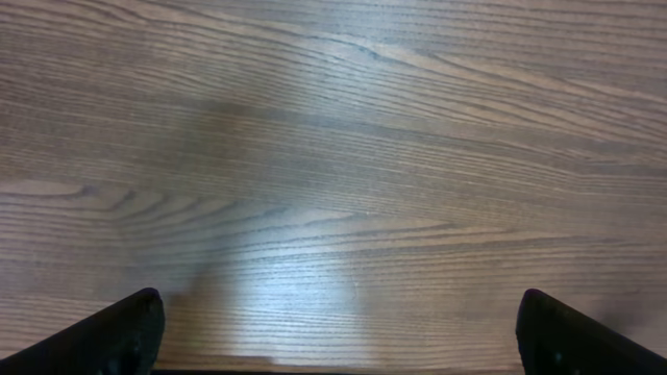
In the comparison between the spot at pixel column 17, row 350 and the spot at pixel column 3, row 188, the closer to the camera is the spot at pixel column 3, row 188.
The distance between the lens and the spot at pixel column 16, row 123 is 284 millimeters.
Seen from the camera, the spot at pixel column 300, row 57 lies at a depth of 298 millimeters.
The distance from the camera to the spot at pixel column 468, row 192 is 357 millimeters.
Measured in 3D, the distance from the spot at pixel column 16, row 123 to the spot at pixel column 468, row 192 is 422 millimeters.
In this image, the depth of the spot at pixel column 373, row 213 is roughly 350 millimeters.
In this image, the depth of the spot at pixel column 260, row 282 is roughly 356 millimeters.
